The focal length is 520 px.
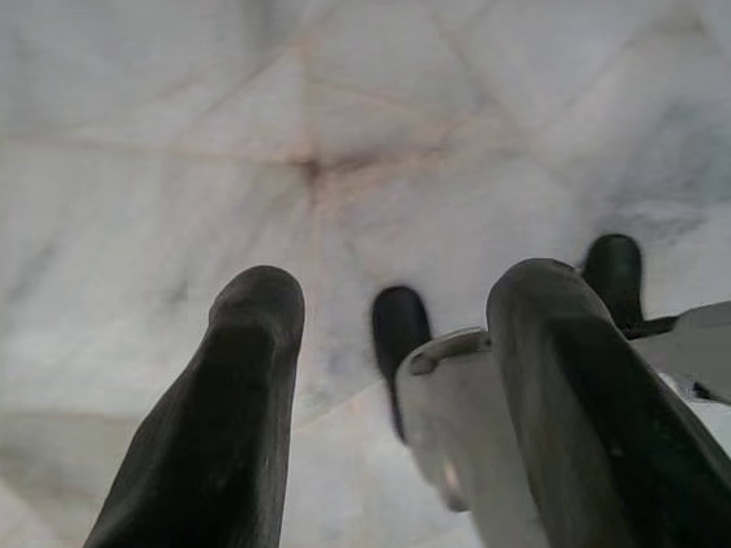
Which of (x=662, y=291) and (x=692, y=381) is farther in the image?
(x=662, y=291)

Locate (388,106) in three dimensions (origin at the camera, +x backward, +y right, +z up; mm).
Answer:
(-586, 25, 186)

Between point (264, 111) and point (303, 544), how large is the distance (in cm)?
50.5

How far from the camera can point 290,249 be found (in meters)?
0.60

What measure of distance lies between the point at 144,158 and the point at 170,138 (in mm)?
36

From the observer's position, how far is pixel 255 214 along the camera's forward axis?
59.0cm

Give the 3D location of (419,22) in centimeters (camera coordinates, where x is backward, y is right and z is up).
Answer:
(-57.8, 5.9, 27.7)

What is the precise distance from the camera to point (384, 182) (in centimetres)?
59.4

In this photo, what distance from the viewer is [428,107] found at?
23.16 inches

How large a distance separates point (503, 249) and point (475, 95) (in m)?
0.18

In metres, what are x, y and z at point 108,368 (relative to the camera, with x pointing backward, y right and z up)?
(-0.606, -0.298, -0.110)

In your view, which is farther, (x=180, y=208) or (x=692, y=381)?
(x=180, y=208)

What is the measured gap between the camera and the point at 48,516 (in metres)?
0.62

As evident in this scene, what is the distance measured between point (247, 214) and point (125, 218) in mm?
136

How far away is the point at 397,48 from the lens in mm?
580

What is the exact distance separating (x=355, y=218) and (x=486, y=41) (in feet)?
0.80

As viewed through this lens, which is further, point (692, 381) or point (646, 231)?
point (646, 231)

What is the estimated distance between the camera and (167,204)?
58.4 cm

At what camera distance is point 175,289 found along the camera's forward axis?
0.60m

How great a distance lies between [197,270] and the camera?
595 mm

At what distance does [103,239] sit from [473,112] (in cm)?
43.8
